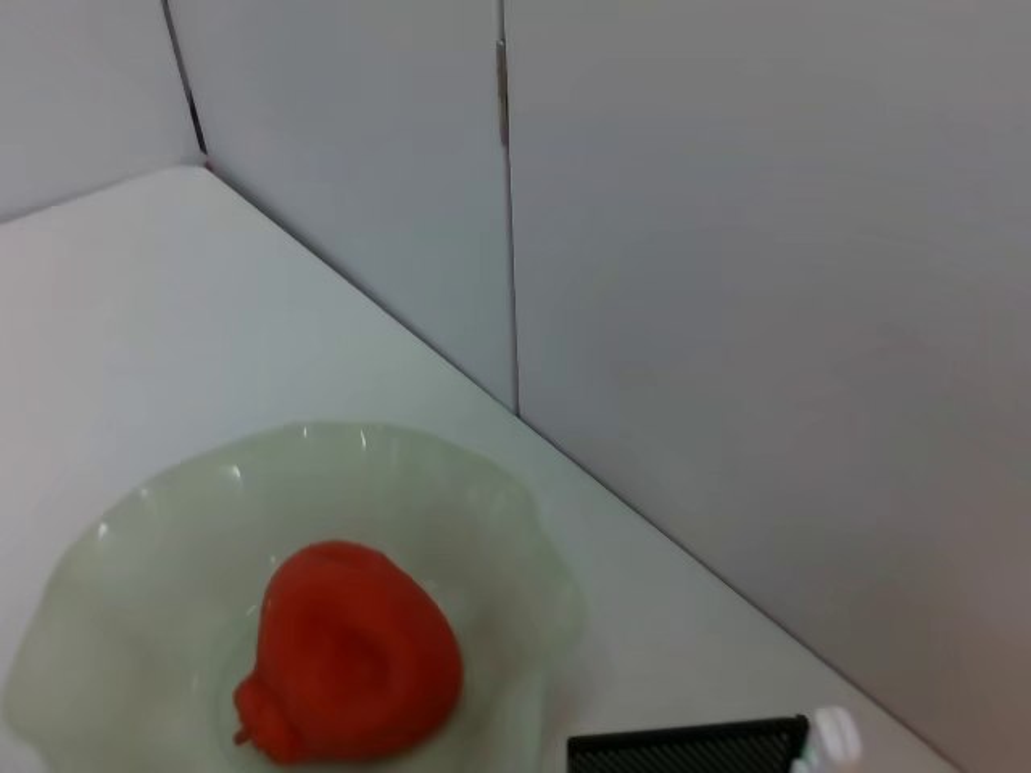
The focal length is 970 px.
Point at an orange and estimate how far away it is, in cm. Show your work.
Location: (347, 677)
Edge pixels: (257, 635), (459, 697)
Span in the image = sqrt((459 - 257)**2 + (697 - 635)**2) = 211 px
True span ~ 8.4 cm
Distance from the camera = focal length * true span / span in the image = 970 * 8.4 / 211 = 38.6 cm
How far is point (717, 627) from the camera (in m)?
0.440
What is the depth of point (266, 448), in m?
0.456
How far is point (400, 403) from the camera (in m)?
0.559
